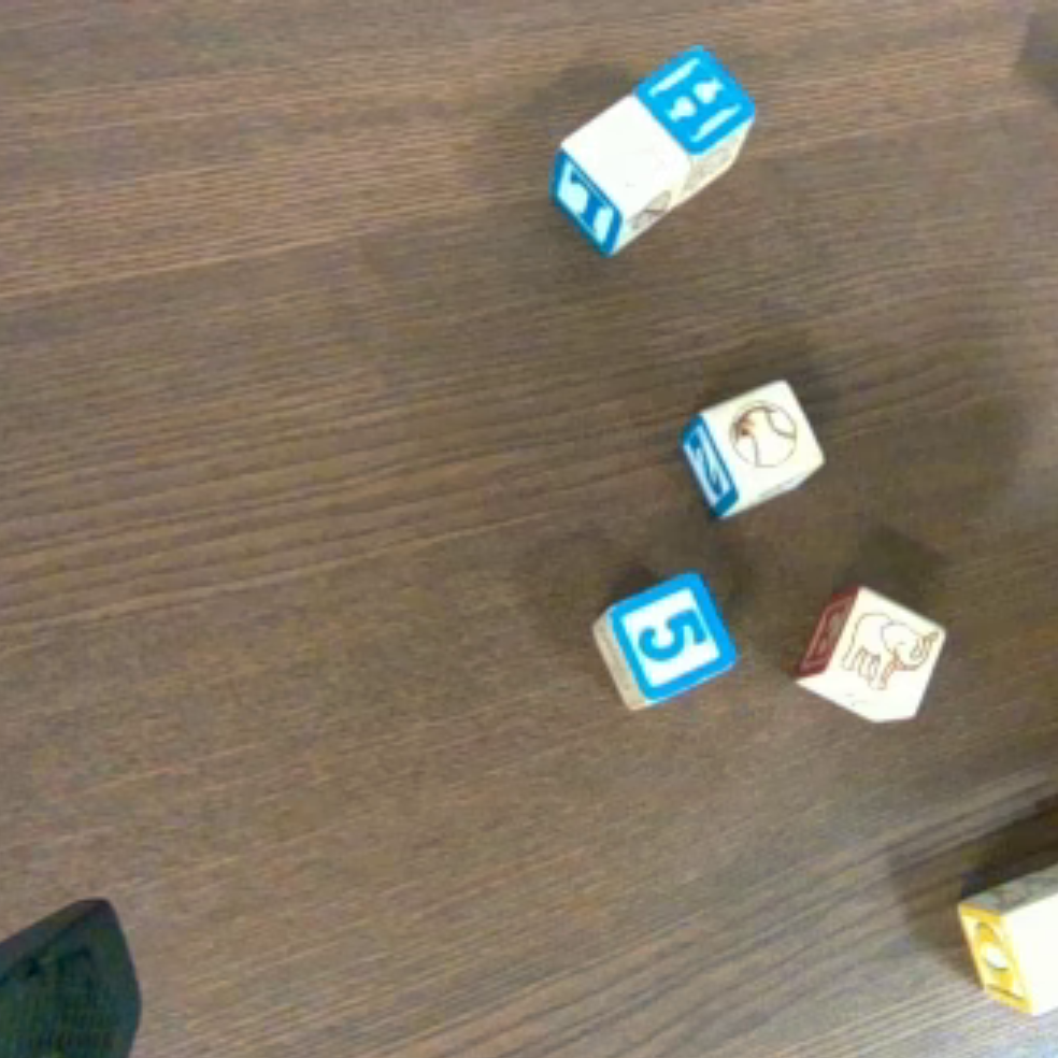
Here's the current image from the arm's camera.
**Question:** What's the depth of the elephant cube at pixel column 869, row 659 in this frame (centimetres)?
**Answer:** Depth: 31.4 cm.

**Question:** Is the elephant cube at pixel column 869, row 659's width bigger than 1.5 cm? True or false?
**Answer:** True

